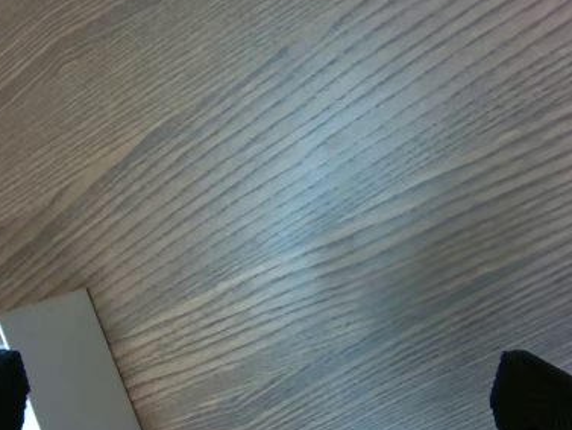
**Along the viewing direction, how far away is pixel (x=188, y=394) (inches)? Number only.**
13.7

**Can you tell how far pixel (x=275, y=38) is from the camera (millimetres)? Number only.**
329

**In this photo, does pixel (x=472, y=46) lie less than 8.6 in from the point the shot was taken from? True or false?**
False

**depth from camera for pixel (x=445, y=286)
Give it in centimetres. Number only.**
31.5

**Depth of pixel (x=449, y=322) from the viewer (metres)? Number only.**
0.315

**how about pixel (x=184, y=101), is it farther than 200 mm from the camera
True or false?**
True

